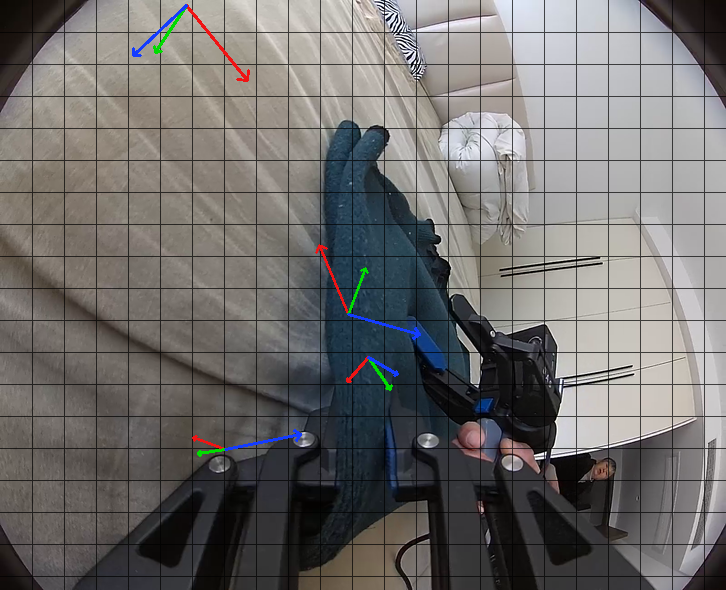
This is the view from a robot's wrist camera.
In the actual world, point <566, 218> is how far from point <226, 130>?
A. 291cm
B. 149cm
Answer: A
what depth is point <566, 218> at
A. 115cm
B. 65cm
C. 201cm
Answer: C
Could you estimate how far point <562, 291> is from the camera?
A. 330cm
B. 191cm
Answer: B
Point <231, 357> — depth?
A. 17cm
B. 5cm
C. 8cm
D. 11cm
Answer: C
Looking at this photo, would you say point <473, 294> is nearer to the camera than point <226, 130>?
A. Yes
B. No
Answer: B
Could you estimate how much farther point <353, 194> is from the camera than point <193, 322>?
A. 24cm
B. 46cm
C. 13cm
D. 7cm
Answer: D
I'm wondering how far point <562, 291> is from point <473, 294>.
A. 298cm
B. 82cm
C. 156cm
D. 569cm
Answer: C
